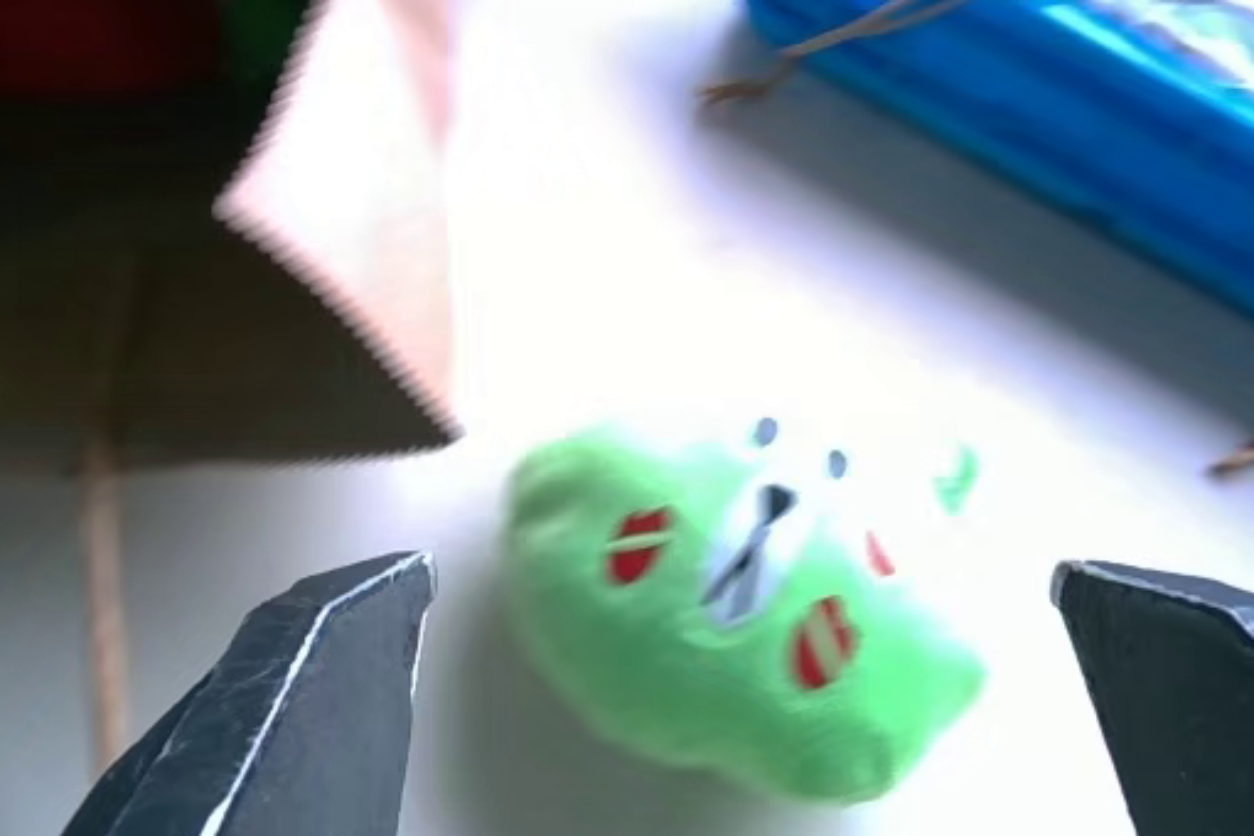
How far does the toy @ column 714, row 598 lie from the point of view of this shot? Roughly is fine.

Maybe 16 centimeters.

Can you estimate how wide the toy @ column 714, row 598 actually is? Roughly is fine.

It measures about 6 centimeters.

